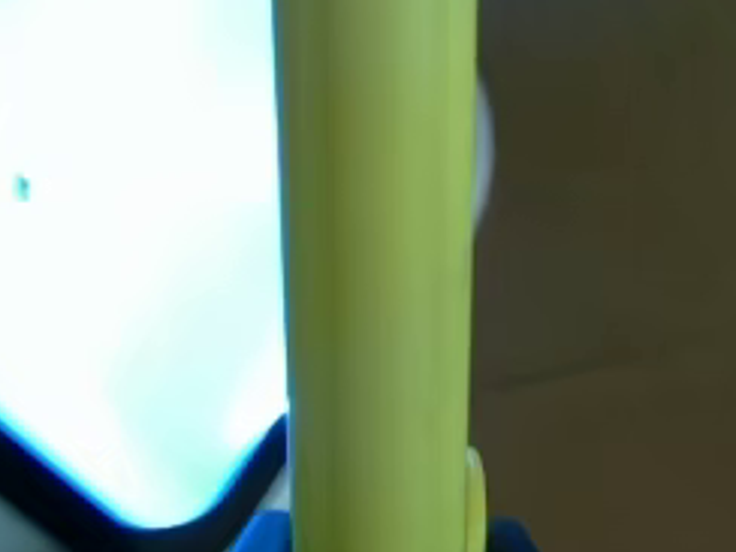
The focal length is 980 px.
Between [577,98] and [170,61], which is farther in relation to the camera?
[577,98]

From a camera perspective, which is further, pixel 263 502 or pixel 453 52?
pixel 263 502

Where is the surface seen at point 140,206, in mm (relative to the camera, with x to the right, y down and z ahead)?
(-25, -8, 108)

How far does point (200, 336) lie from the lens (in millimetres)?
112

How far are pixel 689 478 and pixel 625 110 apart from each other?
100 mm

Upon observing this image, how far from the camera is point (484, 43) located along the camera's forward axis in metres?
0.209

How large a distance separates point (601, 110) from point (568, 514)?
11.8 centimetres

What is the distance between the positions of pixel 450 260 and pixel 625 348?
0.175 metres

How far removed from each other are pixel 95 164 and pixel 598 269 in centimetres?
14.8

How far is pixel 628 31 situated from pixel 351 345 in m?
0.147

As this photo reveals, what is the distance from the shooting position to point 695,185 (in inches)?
8.14

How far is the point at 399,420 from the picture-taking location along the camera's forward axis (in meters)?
0.073

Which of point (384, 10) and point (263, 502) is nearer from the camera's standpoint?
point (384, 10)

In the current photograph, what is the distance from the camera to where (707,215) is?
209mm

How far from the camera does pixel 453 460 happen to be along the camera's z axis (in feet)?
0.249

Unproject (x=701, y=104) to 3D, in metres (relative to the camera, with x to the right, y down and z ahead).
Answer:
(0.069, -0.035, 0.197)

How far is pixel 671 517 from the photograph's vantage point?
0.839 feet

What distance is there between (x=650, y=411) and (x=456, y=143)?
0.624ft

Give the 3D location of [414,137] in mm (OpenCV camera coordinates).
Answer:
(3, -9, 66)

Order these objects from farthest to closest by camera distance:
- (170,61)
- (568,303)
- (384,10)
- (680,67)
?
(568,303), (680,67), (170,61), (384,10)

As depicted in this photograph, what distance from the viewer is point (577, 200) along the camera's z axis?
220 mm

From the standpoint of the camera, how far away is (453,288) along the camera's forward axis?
0.232ft

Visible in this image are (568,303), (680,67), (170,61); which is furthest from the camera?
(568,303)
